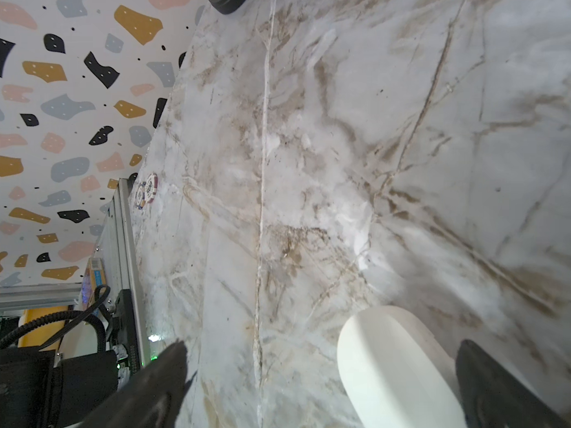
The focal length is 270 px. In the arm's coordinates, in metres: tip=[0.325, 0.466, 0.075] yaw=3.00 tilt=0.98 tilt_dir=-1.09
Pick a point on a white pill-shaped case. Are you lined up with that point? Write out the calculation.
White pill-shaped case: at (393, 382)
Where the gripper would land if lowered straight down: (362, 345)
Offset right in the picture ~ 0.013 m
Offset up in the picture ~ -0.010 m
Picture right, in the arm's axes = (cos(yaw), sin(yaw)) = (cos(3.00), sin(3.00)) = (-0.990, 0.141)
Picture up, in the arm's axes = (-sin(yaw), cos(yaw)) = (-0.141, -0.990)
Move = offset right * picture right + offset up * picture up = 0.013 * (-0.990, 0.141) + (-0.010) * (-0.141, -0.990) = (-0.011, 0.012) m
Goal = tip + move = (0.325, 0.466) + (-0.011, 0.012) = (0.314, 0.478) m
Length of the move = sqrt((-0.011)**2 + 0.012**2) = 0.016 m
Lined up (within 0.02 m)? 0.016 < 0.02, so yes
